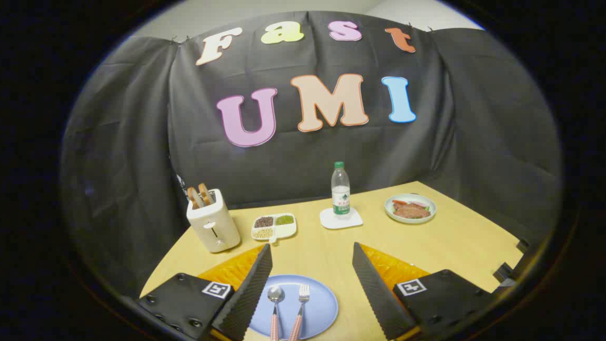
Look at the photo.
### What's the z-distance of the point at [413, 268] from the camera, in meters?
0.078 meters from the camera.

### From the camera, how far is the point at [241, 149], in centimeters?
Depth: 77.8 centimeters.

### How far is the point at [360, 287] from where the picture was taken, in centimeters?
Approximately 27.5 centimeters.

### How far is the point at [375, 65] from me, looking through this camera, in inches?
Estimated at 26.5 inches.

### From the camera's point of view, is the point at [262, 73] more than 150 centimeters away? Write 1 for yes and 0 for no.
0

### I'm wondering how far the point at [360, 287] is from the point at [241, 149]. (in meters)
0.767 meters

